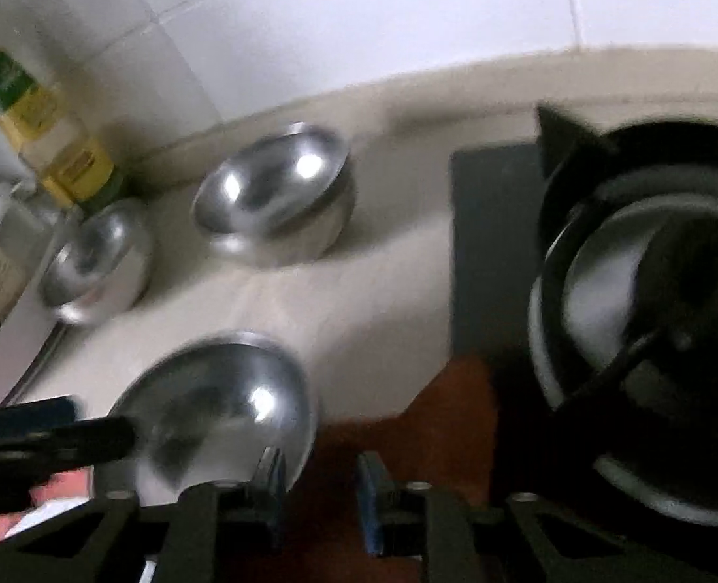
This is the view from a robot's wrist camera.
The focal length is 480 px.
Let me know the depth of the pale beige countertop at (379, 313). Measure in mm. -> Close to 277 mm.
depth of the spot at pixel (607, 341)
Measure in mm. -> That's 208 mm.
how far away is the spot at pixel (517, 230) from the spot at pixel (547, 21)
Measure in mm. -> About 185 mm apart.
